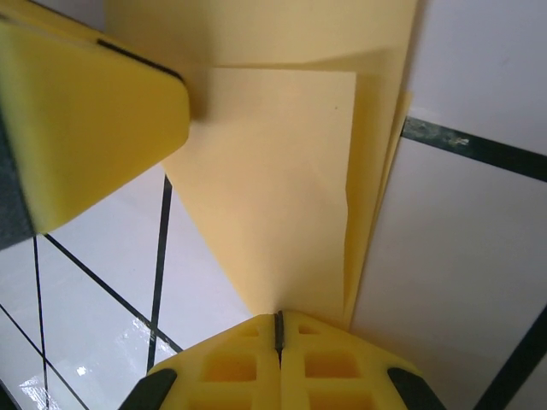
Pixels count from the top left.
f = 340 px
Tell me the distance between point column 428, row 281 and the sheet near column 273, row 171.
=> About 4.2 cm
Tell me the distance between point column 281, row 354 and point column 136, row 172.
=> About 4.8 cm
Tell me the distance between point column 436, row 161 and point column 232, row 377.
=> About 6.1 cm
